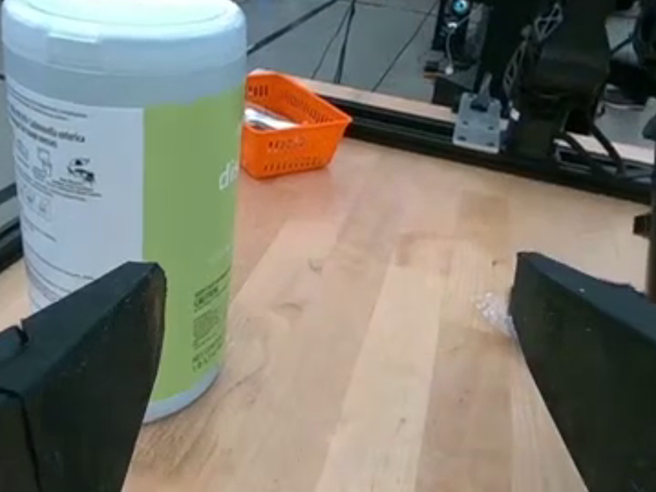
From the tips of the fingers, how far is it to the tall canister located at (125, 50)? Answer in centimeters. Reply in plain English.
Looks like 14.9 centimetres.

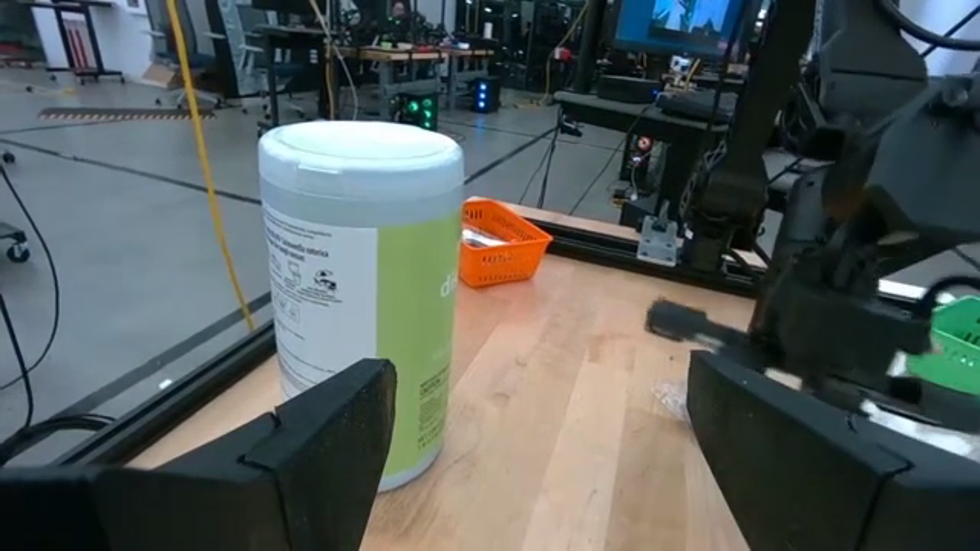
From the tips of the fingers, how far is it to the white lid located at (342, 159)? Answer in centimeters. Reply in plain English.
Looks like 16.0 centimetres.

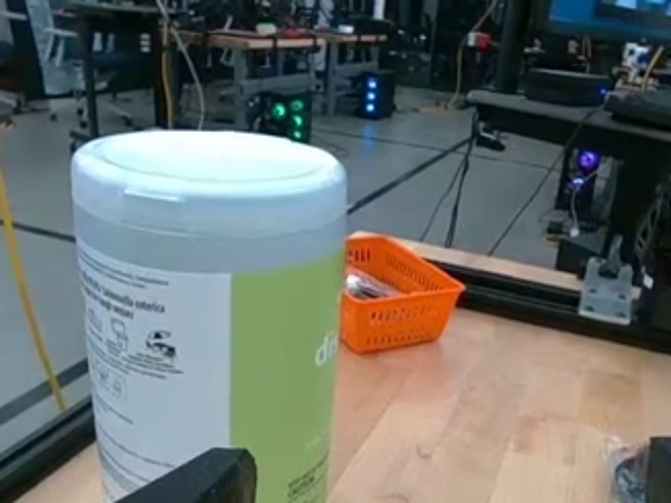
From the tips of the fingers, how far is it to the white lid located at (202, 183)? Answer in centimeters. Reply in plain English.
Looks like 15.7 centimetres.

